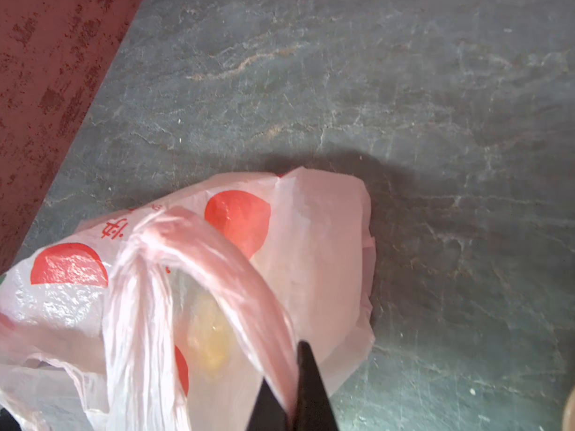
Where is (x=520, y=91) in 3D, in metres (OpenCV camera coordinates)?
(0.189, -0.095, 0.249)

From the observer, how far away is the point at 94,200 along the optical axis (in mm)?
471

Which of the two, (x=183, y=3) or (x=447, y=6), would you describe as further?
(x=183, y=3)

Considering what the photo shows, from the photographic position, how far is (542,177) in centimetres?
23.2

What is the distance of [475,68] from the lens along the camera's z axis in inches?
10.51

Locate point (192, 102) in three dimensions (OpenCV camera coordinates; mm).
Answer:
(-132, -147, 423)

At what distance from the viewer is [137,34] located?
527 mm

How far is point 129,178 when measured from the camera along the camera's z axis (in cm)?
44.5

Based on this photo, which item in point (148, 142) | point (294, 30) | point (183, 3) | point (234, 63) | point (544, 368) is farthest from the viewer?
point (183, 3)

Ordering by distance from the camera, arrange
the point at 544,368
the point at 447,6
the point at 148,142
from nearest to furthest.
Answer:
the point at 544,368 < the point at 447,6 < the point at 148,142

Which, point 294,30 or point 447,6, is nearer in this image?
point 447,6

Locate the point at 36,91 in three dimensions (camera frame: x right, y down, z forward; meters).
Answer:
(-0.425, -0.198, 0.517)

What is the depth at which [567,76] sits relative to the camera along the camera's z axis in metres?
0.236

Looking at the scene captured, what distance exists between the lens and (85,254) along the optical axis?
223 millimetres

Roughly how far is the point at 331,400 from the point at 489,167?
215 mm

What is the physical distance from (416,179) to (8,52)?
0.620m

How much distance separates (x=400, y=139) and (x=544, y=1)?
0.521ft

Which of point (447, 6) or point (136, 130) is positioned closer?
point (447, 6)

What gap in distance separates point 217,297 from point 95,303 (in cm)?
18.1

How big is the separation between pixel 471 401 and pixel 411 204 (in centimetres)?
13.5

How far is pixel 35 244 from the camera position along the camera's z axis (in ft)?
1.684

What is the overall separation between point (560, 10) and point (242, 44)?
13.05 inches

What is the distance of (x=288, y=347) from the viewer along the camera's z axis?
0.280 feet
